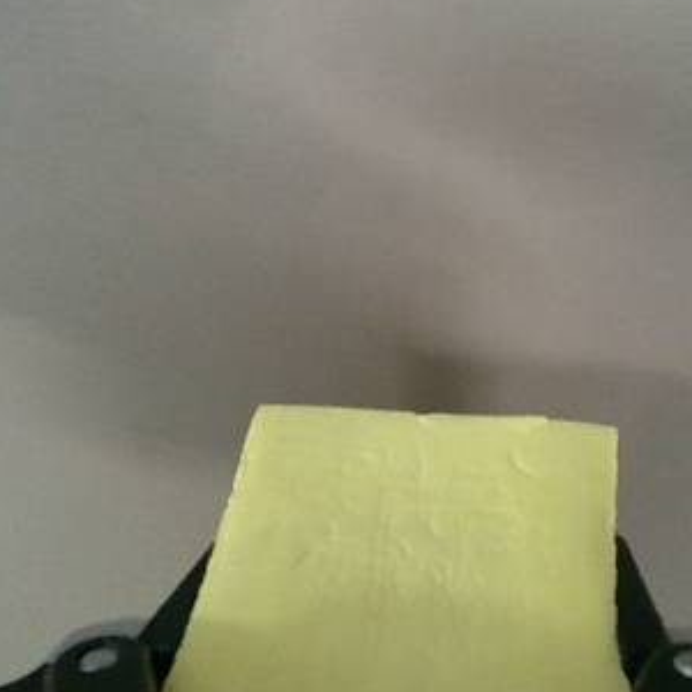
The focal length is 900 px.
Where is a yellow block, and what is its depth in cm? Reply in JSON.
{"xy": [407, 589], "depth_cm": 12.4}
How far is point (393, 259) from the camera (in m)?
0.194
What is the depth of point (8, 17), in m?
0.178
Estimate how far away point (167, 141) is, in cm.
18.7
